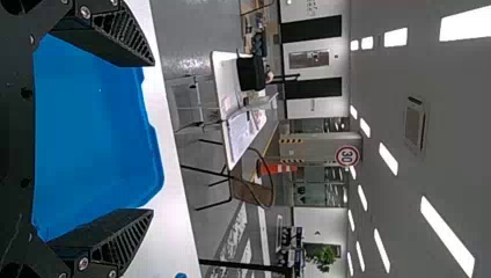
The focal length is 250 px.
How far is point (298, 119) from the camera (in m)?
10.01
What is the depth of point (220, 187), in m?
3.14
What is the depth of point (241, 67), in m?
1.49
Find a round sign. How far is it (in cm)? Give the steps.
Location: (346, 153)
Edge pixels: (336, 156), (359, 156)
Size in the image = 359 - 336 = 23 px
Actual size ≈ 44.4 cm
Distance from the camera = focal length · actual size / size in the image = 250 · 44.4 / 23 = 482.6 cm
